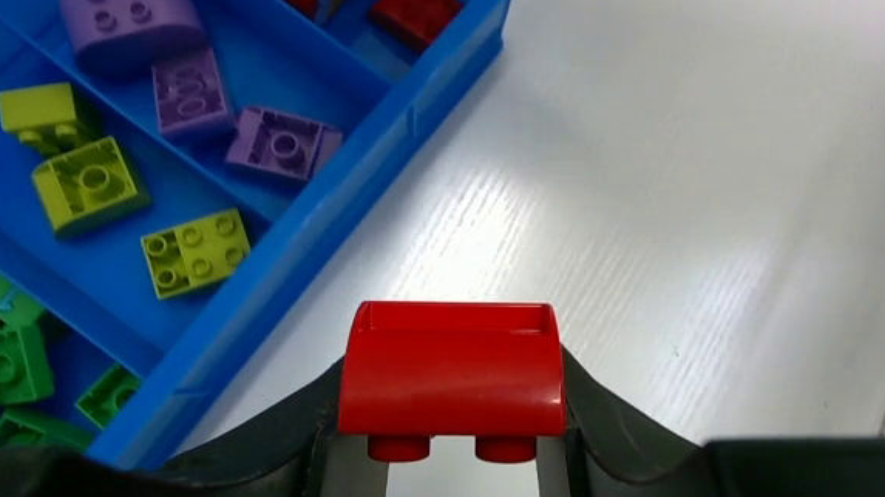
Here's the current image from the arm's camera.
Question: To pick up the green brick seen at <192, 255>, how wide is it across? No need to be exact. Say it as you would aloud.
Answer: Three centimetres.

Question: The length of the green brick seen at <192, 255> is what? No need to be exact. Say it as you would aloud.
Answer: Five centimetres.

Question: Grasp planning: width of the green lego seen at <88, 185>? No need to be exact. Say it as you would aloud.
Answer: Four centimetres.

